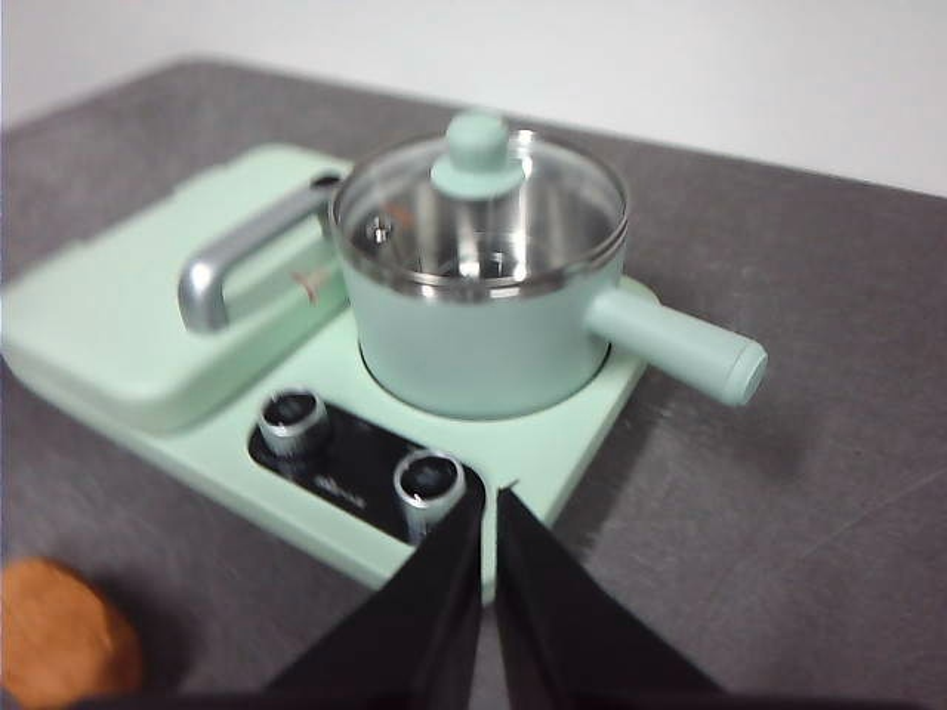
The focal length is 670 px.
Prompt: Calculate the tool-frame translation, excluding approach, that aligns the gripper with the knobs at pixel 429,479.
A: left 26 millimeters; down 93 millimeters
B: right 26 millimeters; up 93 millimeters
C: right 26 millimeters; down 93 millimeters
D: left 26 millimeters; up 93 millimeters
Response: A

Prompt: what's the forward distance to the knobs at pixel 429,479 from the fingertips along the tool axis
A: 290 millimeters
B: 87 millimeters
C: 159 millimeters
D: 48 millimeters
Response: C

